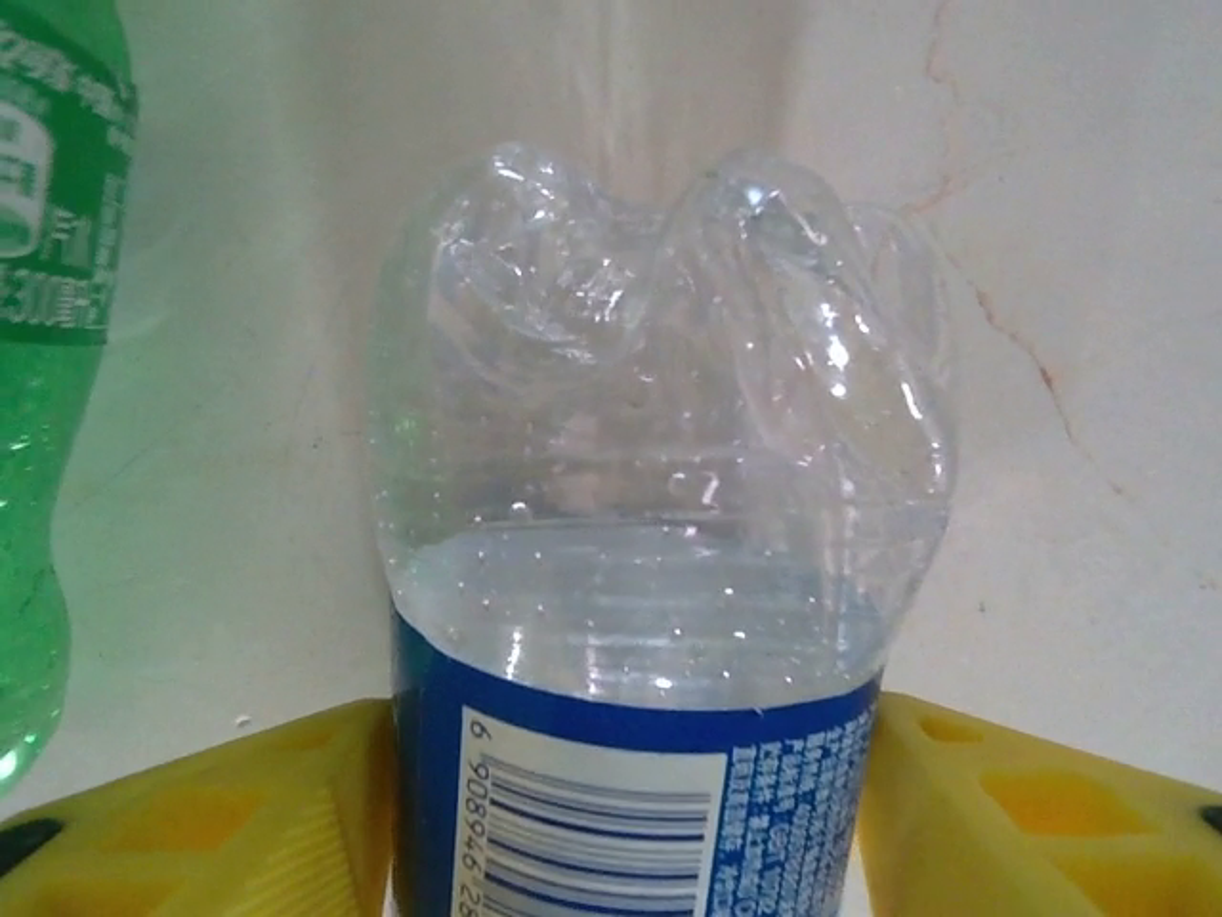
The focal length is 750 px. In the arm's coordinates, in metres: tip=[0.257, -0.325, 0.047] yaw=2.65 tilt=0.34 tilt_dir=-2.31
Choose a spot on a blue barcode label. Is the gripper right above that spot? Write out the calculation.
Blue barcode label: at (592, 807)
Where the gripper would land: (624, 737)
Error right in the image ≈ -0.004 m
Error up in the image ≈ 0.006 m, ignoring height (the point only appears below the landing spot because of the viewpoint)
Image right, in the arm's axes = (cos(yaw), sin(yaw)) = (cos(2.65), sin(2.65)) = (-0.882, 0.472)
Image up, in the arm's axes = (-sin(yaw), cos(yaw)) = (-0.472, -0.882)
Move = error right × image right + error up × image up = -0.004 × (-0.882, 0.472) + 0.006 × (-0.472, -0.882) = (0.001, -0.007) m
Goal = tip + move = (0.257, -0.325) + (0.001, -0.007) = (0.258, -0.332) m
Length of the move = √(0.001² + (-0.007)²) = 0.007 m
Lined up (within 0.02 m)? 0.007 < 0.02, so yes
